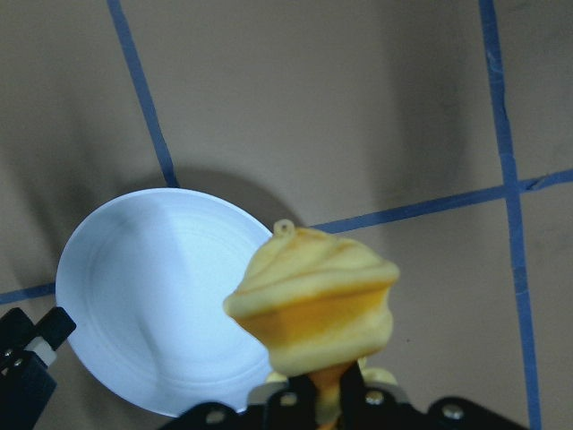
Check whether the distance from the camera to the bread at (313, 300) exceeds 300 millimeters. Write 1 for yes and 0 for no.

0

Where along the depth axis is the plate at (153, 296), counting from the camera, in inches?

Estimated at 13.7 inches.

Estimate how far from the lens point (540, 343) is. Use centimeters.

Somewhere near 33.4 centimeters.

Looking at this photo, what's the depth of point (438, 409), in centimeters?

It's roughly 10.7 centimeters from the lens.

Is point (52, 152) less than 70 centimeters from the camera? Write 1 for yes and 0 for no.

1

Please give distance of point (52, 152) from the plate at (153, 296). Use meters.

Estimated: 0.139 meters.

